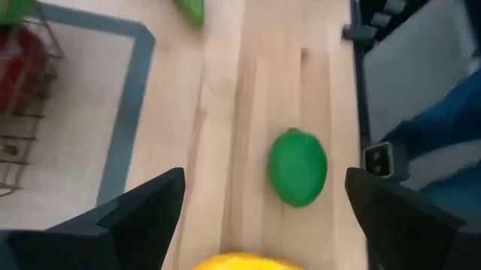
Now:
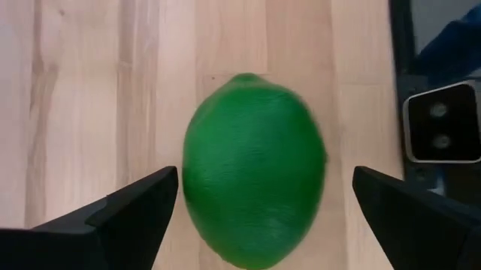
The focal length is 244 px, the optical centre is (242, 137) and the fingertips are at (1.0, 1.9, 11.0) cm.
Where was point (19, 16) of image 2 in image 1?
[193, 87]
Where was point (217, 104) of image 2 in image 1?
[282, 141]
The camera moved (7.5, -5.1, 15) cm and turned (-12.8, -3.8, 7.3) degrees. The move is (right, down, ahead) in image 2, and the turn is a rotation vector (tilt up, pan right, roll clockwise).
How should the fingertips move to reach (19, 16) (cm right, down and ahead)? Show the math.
In image 1: (193, 87)
Lens distortion: small
Corrected for the turn = (193, 87) rotated by (12.8, 3.8, -7.3) degrees = (197, 34)
Shift in x = 197 - 19 = 178 px
Pixels from centre = 197 - 242 = -45 px
Depth = (focal length * move right - pixels from centre * move ahead) / shift = (244 * 7.5 - (-45) * 15) / 178 = (1830 - (-675)) / 178 = 2505 / 178 = 14.1 cm
Right of the camera = (x - centre x) * depth / focal length = (19 - 242) * 14.1 / 244 = -12.9 cm
Down from the camera = (y - centre y) * depth / focal length = (16 - 137) * 14.1 / 244 = -7.0 cm
Offset = (right, down, depth) - fingertips = (-12.9, -7.0, 14.1) - (1.0, 1.9, 11.0) = (-13.9, -8.9, 3.1) cm
If I closed now, would that point be between the fingertips? no
